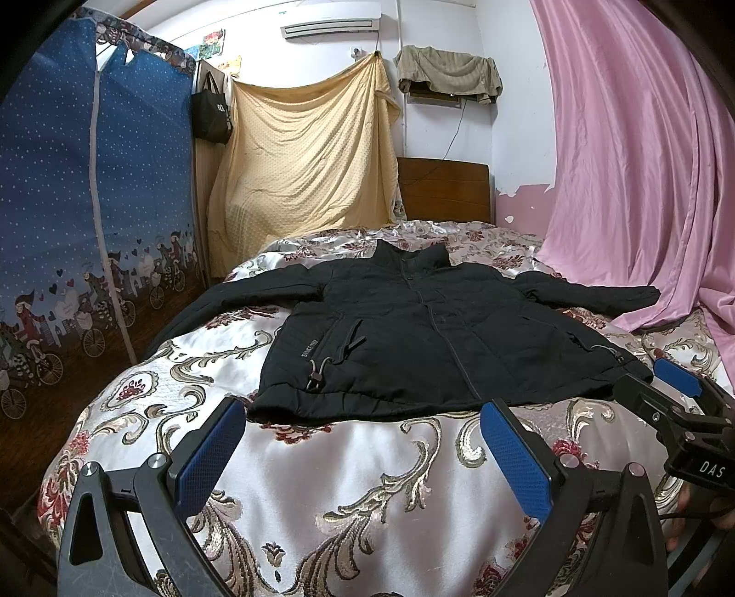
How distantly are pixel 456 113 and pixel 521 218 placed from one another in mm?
977

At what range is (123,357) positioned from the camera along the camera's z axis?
2.307 feet

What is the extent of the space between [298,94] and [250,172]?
0.736m

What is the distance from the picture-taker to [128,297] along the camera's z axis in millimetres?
728

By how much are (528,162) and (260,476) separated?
196.9 cm

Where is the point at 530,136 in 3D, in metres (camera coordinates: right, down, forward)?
(1.037, -1.142, 1.263)

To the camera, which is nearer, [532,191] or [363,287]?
[363,287]

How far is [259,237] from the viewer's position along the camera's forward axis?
1.392 metres

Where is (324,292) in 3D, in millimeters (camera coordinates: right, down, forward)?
(-83, -56, 589)

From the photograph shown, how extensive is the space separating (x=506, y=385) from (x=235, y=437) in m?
0.275

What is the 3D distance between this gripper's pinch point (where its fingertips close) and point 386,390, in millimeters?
143

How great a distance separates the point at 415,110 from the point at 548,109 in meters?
1.025

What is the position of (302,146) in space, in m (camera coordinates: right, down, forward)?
(-0.382, -1.080, 1.509)

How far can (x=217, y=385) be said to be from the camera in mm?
276

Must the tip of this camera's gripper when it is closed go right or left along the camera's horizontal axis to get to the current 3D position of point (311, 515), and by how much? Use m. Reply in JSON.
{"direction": "left", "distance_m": 0.029}

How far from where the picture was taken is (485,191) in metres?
1.850

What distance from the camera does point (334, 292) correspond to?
58.8cm

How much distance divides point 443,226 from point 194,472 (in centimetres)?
187.7

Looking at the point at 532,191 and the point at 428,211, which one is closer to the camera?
the point at 532,191

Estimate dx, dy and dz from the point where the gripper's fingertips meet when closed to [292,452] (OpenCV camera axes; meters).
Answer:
(-0.046, 0.052, 0.036)

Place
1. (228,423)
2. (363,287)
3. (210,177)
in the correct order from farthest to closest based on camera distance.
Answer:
(210,177) → (363,287) → (228,423)

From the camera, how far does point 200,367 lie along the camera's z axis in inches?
12.08

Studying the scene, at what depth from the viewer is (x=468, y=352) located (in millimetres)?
350

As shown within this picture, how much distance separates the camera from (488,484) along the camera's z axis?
5.69 inches

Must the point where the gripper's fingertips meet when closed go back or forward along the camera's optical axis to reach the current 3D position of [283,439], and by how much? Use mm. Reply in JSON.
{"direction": "forward", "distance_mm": 53}

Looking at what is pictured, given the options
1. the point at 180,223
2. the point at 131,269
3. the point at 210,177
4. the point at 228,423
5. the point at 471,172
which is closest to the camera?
the point at 228,423

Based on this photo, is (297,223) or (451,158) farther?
(451,158)
